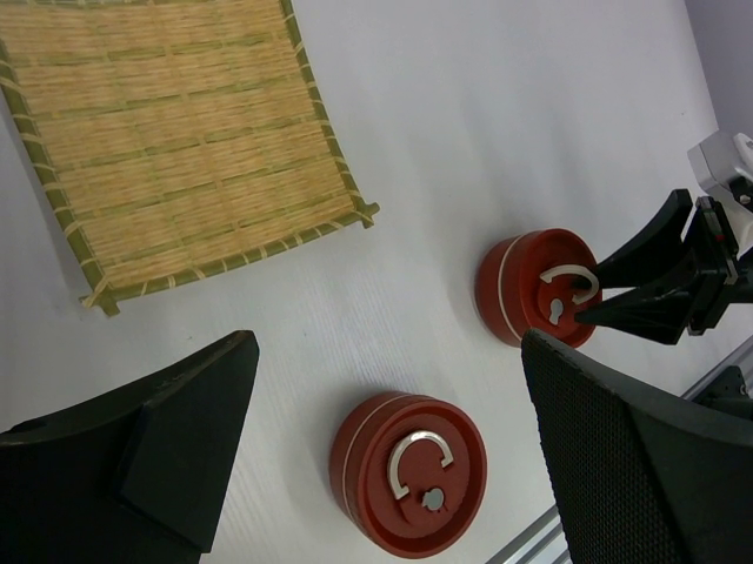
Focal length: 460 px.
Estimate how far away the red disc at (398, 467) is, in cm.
36.3
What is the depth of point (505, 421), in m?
0.46
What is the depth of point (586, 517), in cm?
10.1
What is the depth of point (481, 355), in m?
0.46
